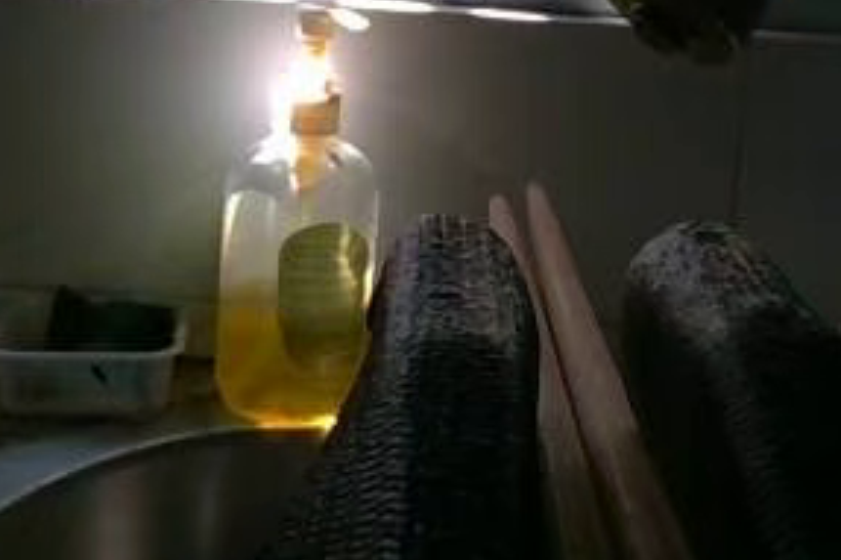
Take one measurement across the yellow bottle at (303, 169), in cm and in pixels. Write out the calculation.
Actual size ≈ 19.0 cm
Endpoints: (287, 422), (314, 10)
Size in pixels = √((314 - 287)² + (422 - 10)²) = 413 px
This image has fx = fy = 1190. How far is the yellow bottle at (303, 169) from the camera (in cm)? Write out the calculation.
Distance from the camera = focal length · actual size / size in pixels = 1190 · 19.0 / 413 = 54.7 cm
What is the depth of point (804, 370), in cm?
7.6
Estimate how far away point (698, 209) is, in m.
0.613
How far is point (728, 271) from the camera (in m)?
0.091
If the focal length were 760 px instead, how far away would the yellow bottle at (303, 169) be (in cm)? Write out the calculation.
Distance from the camera = focal length · actual size / size in pixels = 760 · 19.0 / 413 = 35.0 cm
